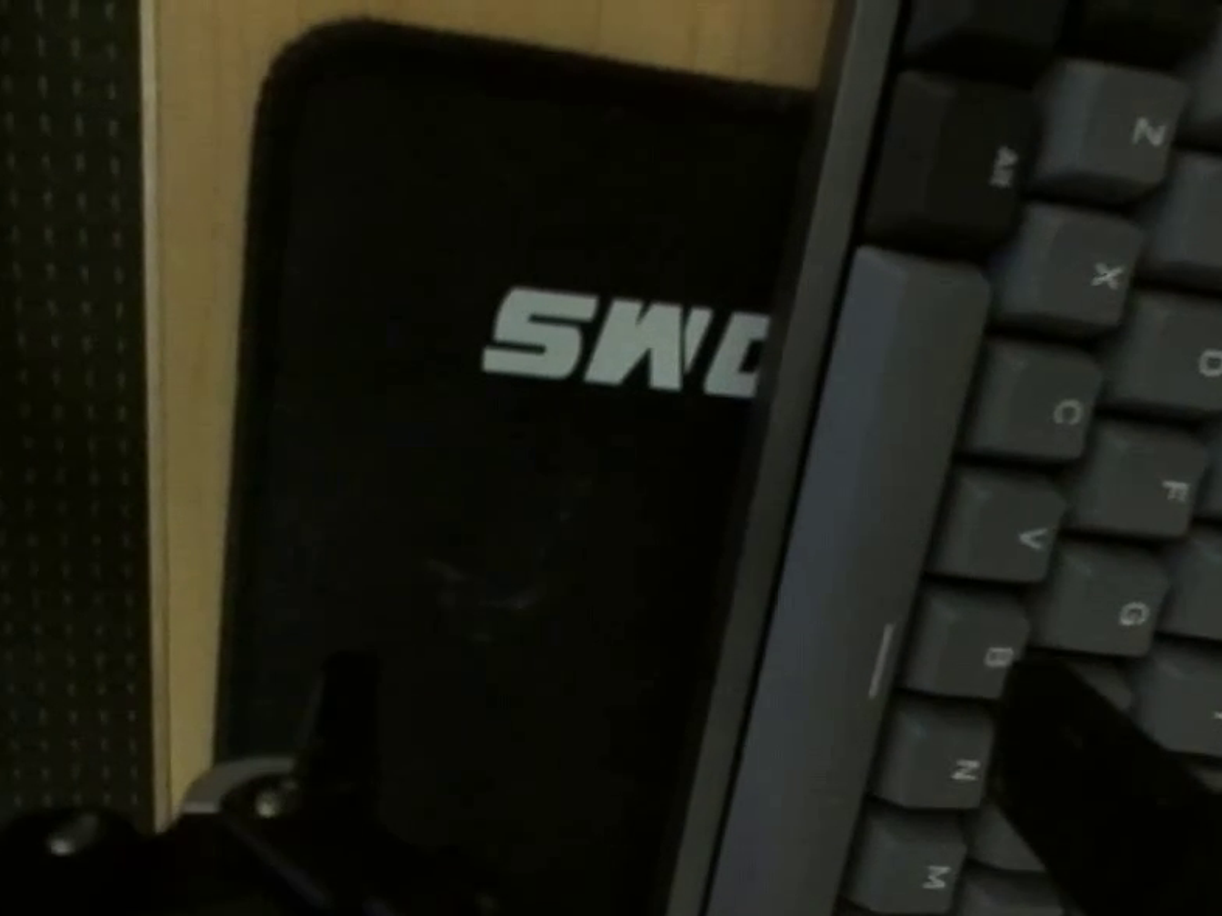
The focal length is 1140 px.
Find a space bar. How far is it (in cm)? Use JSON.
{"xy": [916, 300], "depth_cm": 16.3}
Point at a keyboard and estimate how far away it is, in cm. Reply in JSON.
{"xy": [1117, 468], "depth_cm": 17.1}
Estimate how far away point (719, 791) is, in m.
0.19
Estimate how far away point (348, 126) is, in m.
0.17
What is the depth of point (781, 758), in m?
0.18
